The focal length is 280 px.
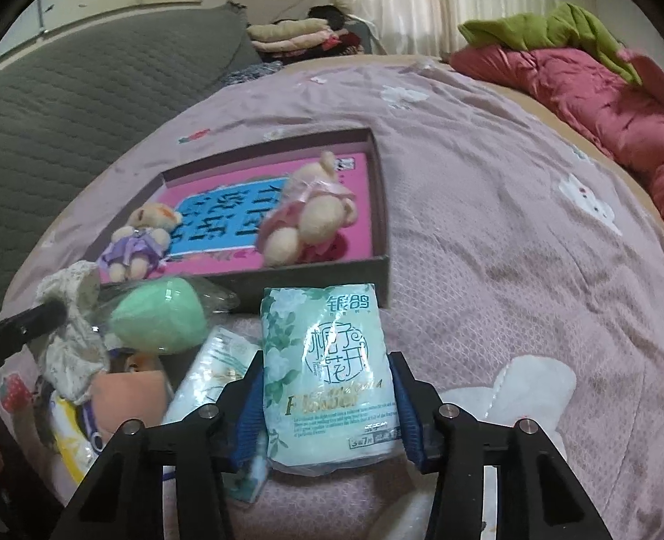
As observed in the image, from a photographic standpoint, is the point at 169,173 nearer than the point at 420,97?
Yes

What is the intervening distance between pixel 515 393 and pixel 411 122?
13.46 inches

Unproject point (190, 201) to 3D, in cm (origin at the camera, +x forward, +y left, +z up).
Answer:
(28.9, 16.7, 8.2)

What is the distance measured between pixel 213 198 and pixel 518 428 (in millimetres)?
315

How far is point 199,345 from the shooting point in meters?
0.128

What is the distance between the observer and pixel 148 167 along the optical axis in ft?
1.382

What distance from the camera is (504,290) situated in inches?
6.02

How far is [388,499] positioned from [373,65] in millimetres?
1215

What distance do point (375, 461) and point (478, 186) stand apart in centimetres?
23.3

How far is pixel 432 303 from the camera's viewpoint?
0.482 feet

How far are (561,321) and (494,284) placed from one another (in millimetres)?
52

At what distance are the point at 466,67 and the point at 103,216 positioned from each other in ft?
3.524

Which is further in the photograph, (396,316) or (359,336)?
(396,316)

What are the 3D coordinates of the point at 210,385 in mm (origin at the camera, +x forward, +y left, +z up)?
(111, 56, -53)

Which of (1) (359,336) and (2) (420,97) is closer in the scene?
(1) (359,336)

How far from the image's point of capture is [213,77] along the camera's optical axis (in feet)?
3.213

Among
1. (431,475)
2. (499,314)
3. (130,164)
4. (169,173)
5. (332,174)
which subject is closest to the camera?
(431,475)

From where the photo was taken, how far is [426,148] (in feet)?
0.907

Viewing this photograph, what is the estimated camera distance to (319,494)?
92mm

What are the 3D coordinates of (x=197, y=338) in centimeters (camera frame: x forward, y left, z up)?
(12.6, 6.9, -3.4)

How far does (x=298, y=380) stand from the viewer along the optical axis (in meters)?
0.094

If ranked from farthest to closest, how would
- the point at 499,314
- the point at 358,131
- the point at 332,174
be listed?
the point at 358,131 > the point at 332,174 > the point at 499,314

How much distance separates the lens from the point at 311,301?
0.112 m
